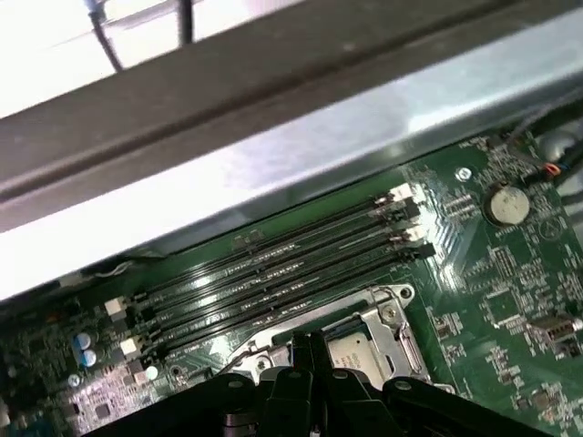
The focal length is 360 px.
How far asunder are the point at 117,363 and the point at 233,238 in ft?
0.299

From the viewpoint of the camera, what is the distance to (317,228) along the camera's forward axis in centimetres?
19.0

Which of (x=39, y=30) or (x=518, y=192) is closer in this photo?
(x=518, y=192)

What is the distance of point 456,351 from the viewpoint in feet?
0.623

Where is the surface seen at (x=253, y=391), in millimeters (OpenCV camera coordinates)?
(-11, 50, 107)

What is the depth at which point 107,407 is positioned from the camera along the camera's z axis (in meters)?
0.189

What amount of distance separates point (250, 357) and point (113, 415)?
80 millimetres

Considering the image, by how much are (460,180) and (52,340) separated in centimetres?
23.5

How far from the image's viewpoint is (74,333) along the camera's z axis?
191mm

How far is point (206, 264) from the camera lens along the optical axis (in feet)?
0.625

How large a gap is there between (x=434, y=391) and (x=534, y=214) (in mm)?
136

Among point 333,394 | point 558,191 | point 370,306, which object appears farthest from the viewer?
point 558,191

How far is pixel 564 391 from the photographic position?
189mm

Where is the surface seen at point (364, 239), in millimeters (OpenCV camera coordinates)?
(39, 8, 189)

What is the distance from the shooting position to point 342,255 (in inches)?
7.46

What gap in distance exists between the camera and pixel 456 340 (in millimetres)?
190

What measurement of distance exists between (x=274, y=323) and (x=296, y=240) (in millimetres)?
45

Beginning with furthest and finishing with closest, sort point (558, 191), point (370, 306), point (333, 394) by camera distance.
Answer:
point (558, 191) → point (370, 306) → point (333, 394)

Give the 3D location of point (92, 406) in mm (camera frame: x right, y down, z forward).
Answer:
(-105, 96, 189)

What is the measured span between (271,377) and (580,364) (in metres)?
0.177

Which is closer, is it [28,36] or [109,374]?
[109,374]

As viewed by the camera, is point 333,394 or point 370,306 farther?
point 370,306

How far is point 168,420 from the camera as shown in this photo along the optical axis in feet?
0.288
